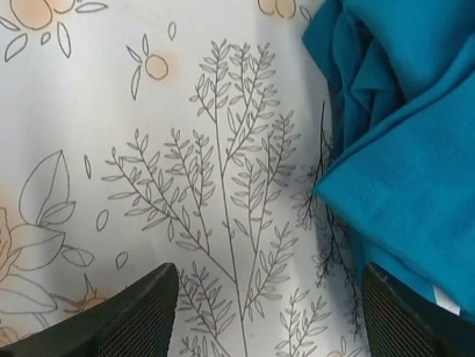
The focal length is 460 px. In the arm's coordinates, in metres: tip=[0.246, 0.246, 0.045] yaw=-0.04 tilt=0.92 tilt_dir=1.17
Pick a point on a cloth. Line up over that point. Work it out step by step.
Cloth: at (453, 41)
Spot straight below the gripper: (235, 261)
Offset right in the image ≈ 0.056 m
Offset up in the image ≈ 0.076 m
Image right, in the arm's axes = (cos(yaw), sin(yaw)) = (cos(-0.04), sin(-0.04)) = (0.999, -0.040)
Image up, in the arm's axes = (-sin(yaw), cos(yaw)) = (0.040, 0.999)
Move = offset right * image right + offset up * image up = 0.056 * (0.999, -0.040) + 0.076 * (0.040, 0.999) = (0.059, 0.074) m
Target = tip + move = (0.246, 0.246) + (0.059, 0.074) = (0.305, 0.320) m
Length of the move = sqrt(0.059^2 + 0.074^2) = 0.095 m
Lined up before moving (within 0.02 m)? 0.095 >= 0.02, so no
